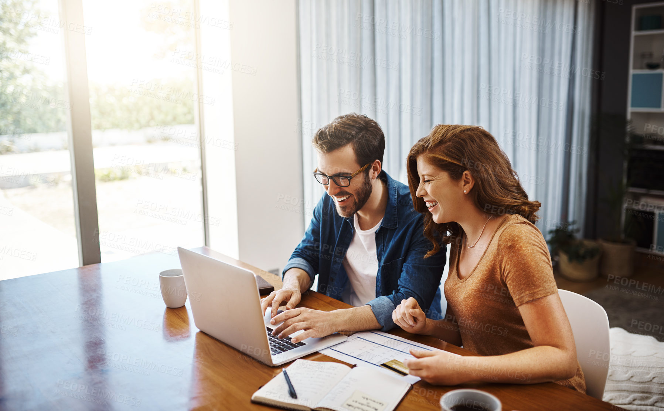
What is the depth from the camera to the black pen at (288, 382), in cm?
109.9
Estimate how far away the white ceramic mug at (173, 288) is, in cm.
162.5
